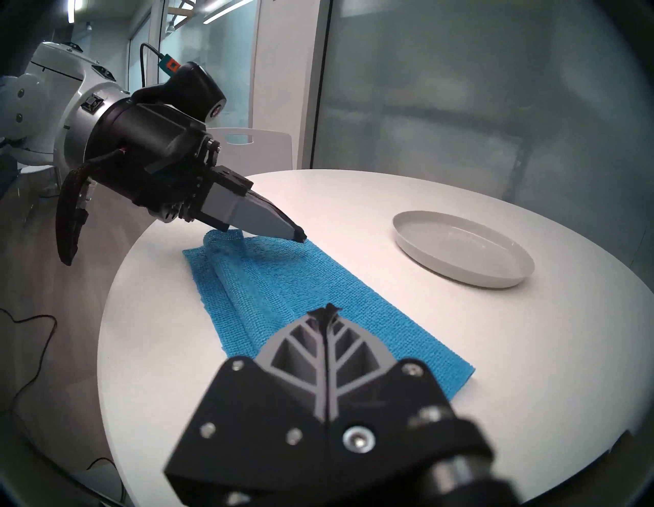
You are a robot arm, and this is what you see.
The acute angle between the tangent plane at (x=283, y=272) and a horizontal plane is 2°.
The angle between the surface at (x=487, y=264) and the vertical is 87°.
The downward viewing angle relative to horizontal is 29°.
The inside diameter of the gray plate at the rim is 175 mm.
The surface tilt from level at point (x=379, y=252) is 0°.
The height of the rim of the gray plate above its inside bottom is 18 mm.
